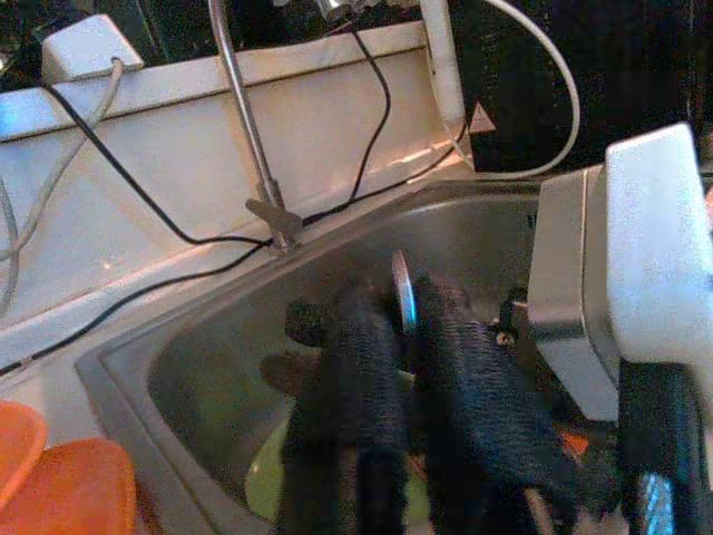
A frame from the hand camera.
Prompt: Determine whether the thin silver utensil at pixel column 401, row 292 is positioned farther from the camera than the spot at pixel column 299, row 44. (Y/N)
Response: N

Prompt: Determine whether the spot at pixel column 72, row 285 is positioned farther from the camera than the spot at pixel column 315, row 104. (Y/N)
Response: N

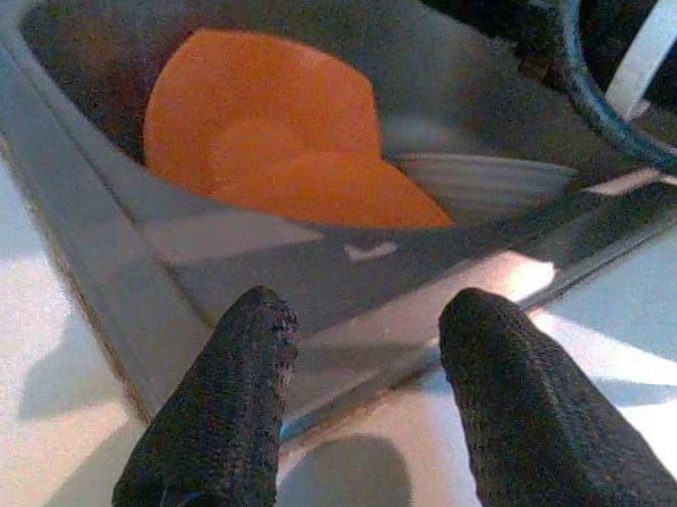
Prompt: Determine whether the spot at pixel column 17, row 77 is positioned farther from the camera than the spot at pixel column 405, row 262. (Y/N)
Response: Y

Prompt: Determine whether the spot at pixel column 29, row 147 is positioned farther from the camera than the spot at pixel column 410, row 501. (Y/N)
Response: Y

